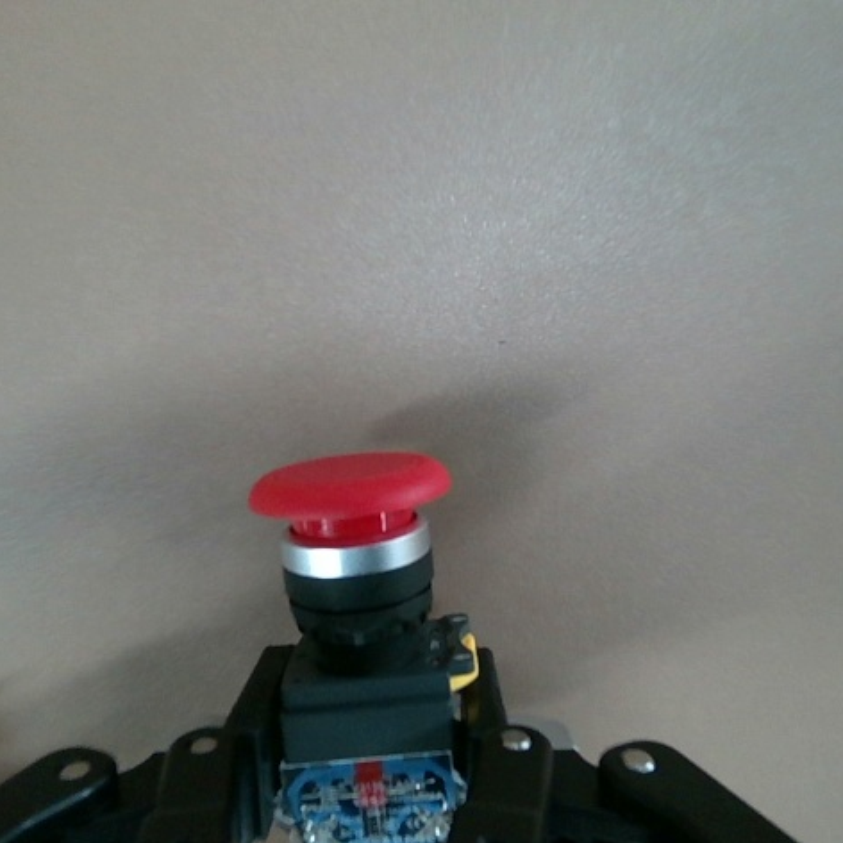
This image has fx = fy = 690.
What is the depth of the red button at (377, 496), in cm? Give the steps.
Actual size ~ 3.7 cm
Endpoints: (255, 510), (449, 488)
Size in the image = sqrt((449 - 255)**2 + (510 - 488)**2) = 195 px
Depth = focal length * actual size / size in the image = 690 * 3.7 / 195 = 13.1 cm
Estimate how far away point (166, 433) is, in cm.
16.5
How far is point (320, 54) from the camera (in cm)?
15.4
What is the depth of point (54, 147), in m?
0.156
